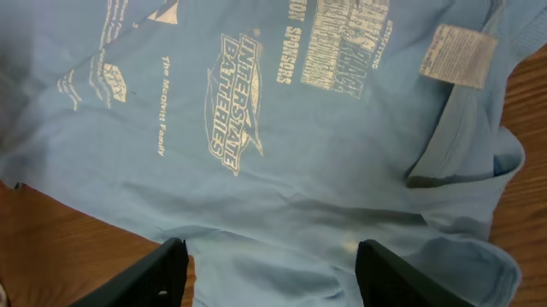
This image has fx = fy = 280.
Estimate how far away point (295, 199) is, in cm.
23.8
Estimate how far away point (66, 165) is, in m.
0.339
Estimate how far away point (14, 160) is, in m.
0.376
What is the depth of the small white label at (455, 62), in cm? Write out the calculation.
Physical size: about 3.4 cm
Edges: (450, 82), (466, 29)
Size in the image = sqrt((466 - 450)^2 + (82 - 29)^2) = 55 px
Depth = focal length * physical size / size in the image = 280 * 3.4 / 55 = 17.3 cm
